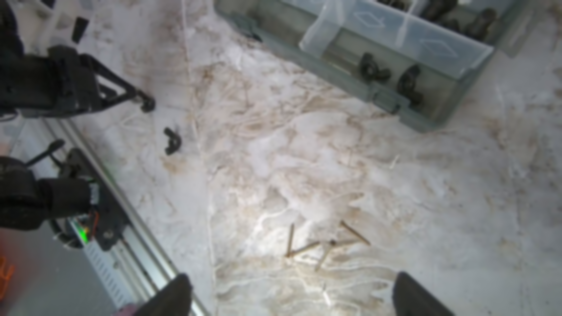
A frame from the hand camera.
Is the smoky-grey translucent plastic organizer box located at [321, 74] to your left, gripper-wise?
no
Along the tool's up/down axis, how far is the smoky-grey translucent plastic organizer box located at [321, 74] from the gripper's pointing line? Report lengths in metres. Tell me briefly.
It's 0.066 m up.
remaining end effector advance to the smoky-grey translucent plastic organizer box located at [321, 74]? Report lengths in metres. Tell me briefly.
I'd say 0.197 m.
